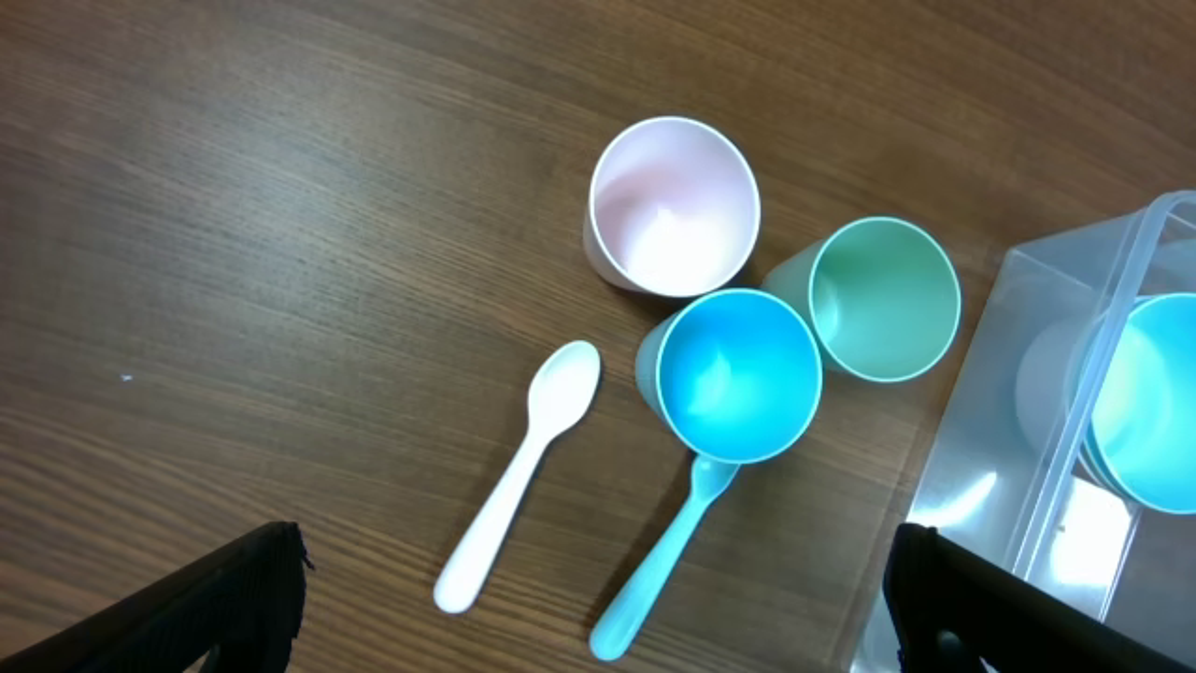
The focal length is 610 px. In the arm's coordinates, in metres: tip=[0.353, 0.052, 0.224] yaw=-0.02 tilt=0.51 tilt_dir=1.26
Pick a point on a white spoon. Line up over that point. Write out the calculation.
White spoon: pixel (567, 376)
Spot straight below the gripper: (527, 415)
Gap right in the image ~ 0.021 m
Gap up in the image ~ 0.020 m
Image right, in the arm's axes = (cos(yaw), sin(yaw)) = (cos(-0.02), sin(-0.02)) = (1.000, -0.020)
Image up, in the arm's axes = (-sin(yaw), cos(yaw)) = (0.020, 1.000)
Move = gap right * image right + gap up * image up = 0.021 * (1.000, -0.020) + 0.020 * (0.020, 1.000) = (0.021, 0.020) m
Goal = tip + move = (0.353, 0.052) + (0.021, 0.020) = (0.374, 0.072) m
Length of the move = sqrt(0.021**2 + 0.020**2) = 0.029 m
Lined up already (within 0.02 m)? 0.029 >= 0.02, so no
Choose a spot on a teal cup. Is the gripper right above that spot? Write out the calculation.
Teal cup: pixel (869, 283)
Spot straight below the gripper: (527, 415)
Gap right in the image ~ 0.185 m
Gap up in the image ~ 0.074 m
Image right, in the arm's axes = (cos(yaw), sin(yaw)) = (cos(-0.02), sin(-0.02)) = (1.000, -0.020)
Image up, in the arm's axes = (-sin(yaw), cos(yaw)) = (0.020, 1.000)
Move = gap right * image right + gap up * image up = 0.185 * (1.000, -0.020) + 0.074 * (0.020, 1.000) = (0.186, 0.070) m
Goal = tip + move = (0.353, 0.052) + (0.186, 0.070) = (0.539, 0.122) m
Length of the move = sqrt(0.186**2 + 0.070**2) = 0.199 m
Lined up (within 0.02 m)? 0.199 >= 0.02, so no
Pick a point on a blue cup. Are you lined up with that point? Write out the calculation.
Blue cup: pixel (729, 361)
Spot straight below the gripper: (527, 415)
Gap right in the image ~ 0.109 m
Gap up in the image ~ 0.029 m
Image right, in the arm's axes = (cos(yaw), sin(yaw)) = (cos(-0.02), sin(-0.02)) = (1.000, -0.020)
Image up, in the arm's axes = (-sin(yaw), cos(yaw)) = (0.020, 1.000)
Move = gap right * image right + gap up * image up = 0.109 * (1.000, -0.020) + 0.029 * (0.020, 1.000) = (0.110, 0.027) m
Goal = tip + move = (0.353, 0.052) + (0.110, 0.027) = (0.463, 0.079) m
Length of the move = sqrt(0.110**2 + 0.027**2) = 0.113 m
Lined up (within 0.02 m)? 0.113 >= 0.02, so no
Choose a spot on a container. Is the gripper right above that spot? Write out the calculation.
Container: pixel (1011, 498)
Spot straight below the gripper: (527, 415)
Gap right in the image ~ 0.232 m
Gap up in the image ~ -0.035 m
Image right, in the arm's axes = (cos(yaw), sin(yaw)) = (cos(-0.02), sin(-0.02)) = (1.000, -0.020)
Image up, in the arm's axes = (-sin(yaw), cos(yaw)) = (0.020, 1.000)
Move = gap right * image right + gap up * image up = 0.232 * (1.000, -0.020) + (-0.035) * (0.020, 1.000) = (0.231, -0.040) m
Goal = tip + move = (0.353, 0.052) + (0.231, -0.040) = (0.584, 0.012) m
Length of the move = sqrt(0.231**2 + (-0.040)**2) = 0.234 m
Lined up (within 0.02 m)? 0.234 >= 0.02, so no
